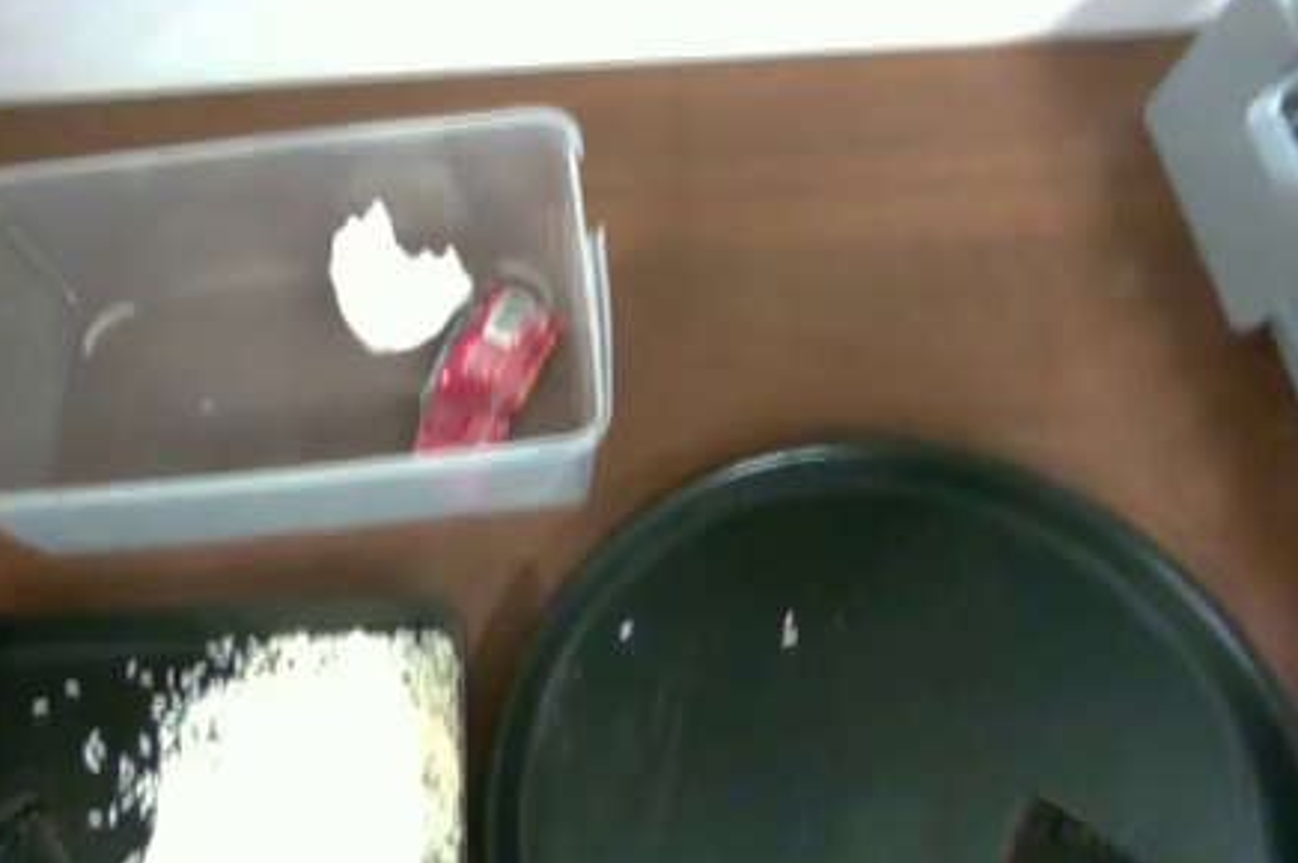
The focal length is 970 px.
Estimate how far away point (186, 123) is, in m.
0.624
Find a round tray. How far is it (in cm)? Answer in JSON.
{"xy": [873, 647], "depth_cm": 46.3}
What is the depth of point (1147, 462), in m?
0.493
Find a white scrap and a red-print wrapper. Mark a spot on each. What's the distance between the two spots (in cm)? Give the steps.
White scrap: at (403, 290), depth: about 52.4 cm
Red-print wrapper: at (501, 346), depth: about 52.9 cm
Offset across the image: about 6.1 cm
Depth offset = 52.9 - 52.4 = 0.5 cm
Distance = sqrt(offset across the image^2 + depth offset^2) = sqrt(6.1^2 + 0.5^2) = 6.1 cm
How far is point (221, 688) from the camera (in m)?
0.475
